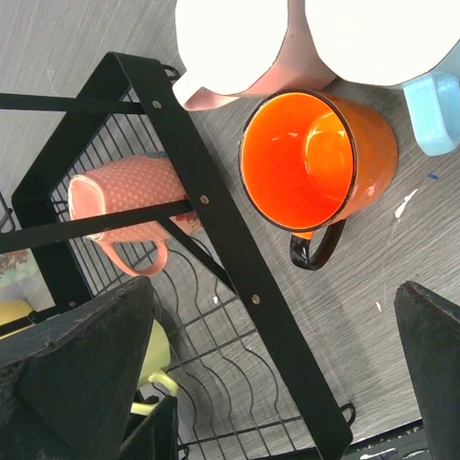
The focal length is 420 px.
**Question:** If I tell a helper to swap the mug near <248, 53> with the orange cup near <318, 155>, in which direction would they carry the mug near <248, 53> across the image, right or left?
**Answer:** right

**Question:** Would lifting the orange cup near <318, 155> straight up in the picture leave it on the left side of the image?
**Answer:** no

